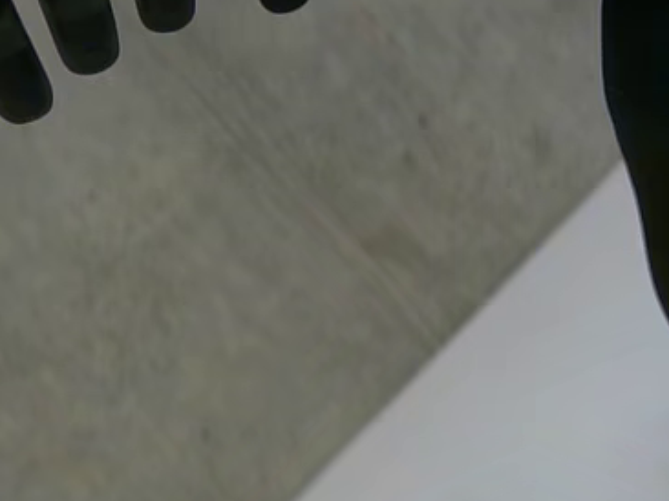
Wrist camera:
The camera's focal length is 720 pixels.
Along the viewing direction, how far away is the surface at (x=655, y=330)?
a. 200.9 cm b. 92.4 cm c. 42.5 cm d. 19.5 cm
c. 42.5 cm
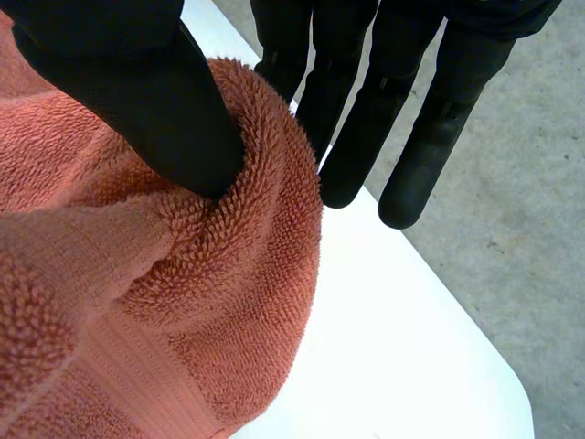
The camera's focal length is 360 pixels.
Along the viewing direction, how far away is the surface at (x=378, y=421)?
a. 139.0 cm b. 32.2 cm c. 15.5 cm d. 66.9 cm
b. 32.2 cm
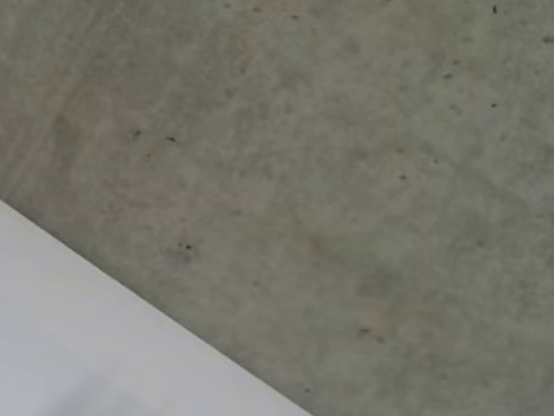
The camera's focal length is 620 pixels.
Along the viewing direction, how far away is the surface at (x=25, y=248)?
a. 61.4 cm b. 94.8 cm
a. 61.4 cm
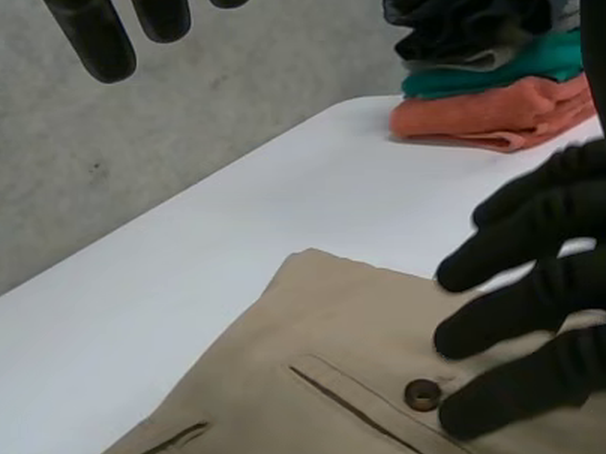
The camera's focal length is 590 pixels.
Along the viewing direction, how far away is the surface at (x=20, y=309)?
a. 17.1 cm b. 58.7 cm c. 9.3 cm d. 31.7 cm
b. 58.7 cm
